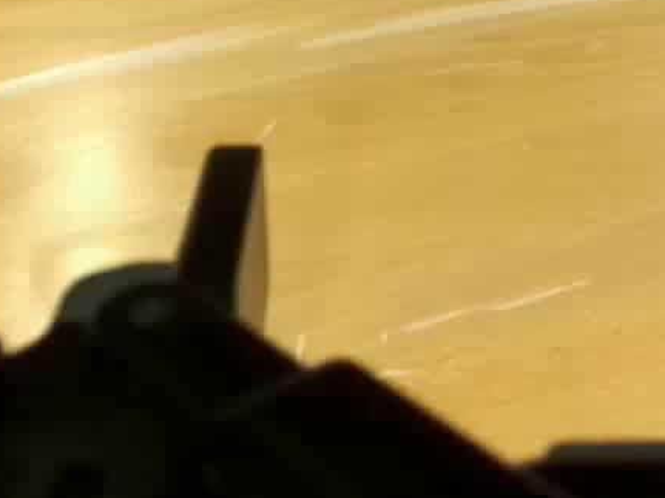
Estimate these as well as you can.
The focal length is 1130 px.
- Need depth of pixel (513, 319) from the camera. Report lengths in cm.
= 40.0
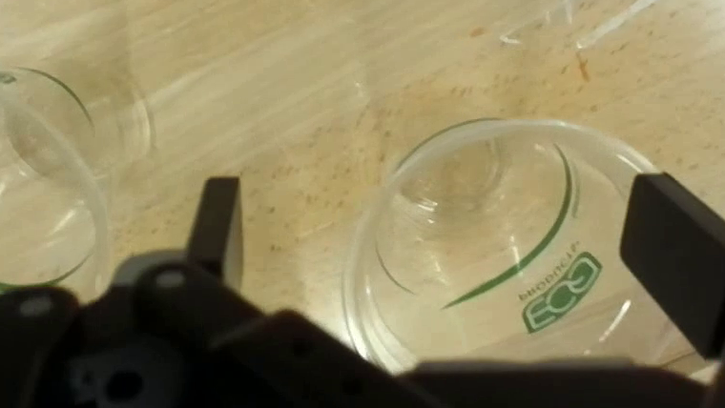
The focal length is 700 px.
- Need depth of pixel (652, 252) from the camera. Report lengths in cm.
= 15.5
